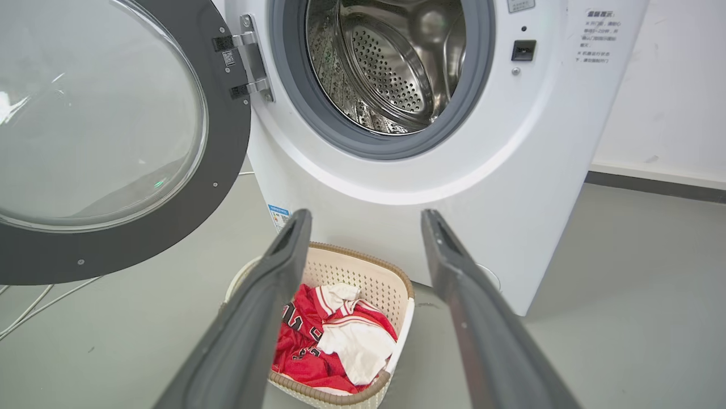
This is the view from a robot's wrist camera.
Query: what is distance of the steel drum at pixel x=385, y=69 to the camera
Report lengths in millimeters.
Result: 766 millimetres
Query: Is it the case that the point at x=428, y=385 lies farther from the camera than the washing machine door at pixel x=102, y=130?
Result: yep
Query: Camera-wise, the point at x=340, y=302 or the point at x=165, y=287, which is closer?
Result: the point at x=340, y=302
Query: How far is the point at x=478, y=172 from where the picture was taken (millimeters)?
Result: 408 millimetres
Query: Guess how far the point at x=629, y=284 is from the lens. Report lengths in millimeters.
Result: 580 millimetres
